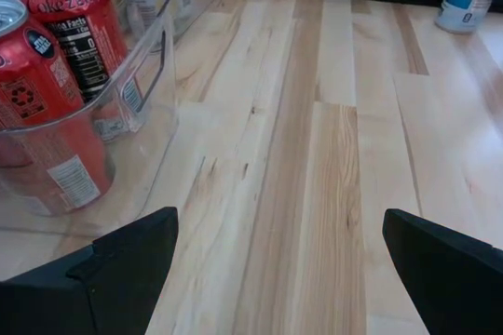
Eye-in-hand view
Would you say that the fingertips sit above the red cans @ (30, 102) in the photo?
No.
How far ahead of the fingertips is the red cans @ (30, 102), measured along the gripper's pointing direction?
I'd say 5 cm.
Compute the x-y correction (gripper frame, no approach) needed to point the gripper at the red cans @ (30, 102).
Go 12 cm left and 4 cm up.
